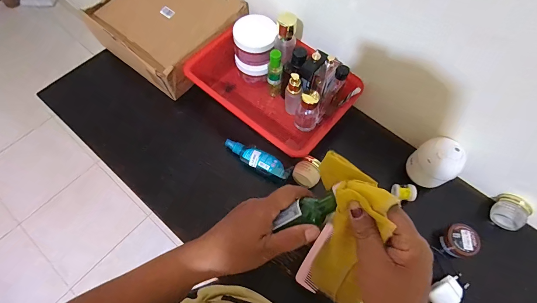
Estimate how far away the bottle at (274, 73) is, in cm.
60.2
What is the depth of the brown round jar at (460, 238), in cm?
50.3
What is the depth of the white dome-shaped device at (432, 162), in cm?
51.3
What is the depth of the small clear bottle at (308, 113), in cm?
57.9
